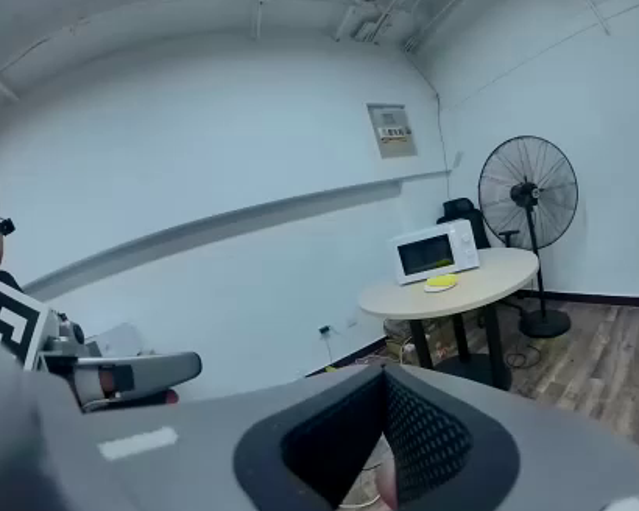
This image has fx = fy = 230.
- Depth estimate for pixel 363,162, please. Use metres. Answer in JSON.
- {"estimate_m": 1.93}
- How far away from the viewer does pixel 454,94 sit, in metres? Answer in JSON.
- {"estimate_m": 1.88}
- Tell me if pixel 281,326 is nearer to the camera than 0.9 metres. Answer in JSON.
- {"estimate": false}
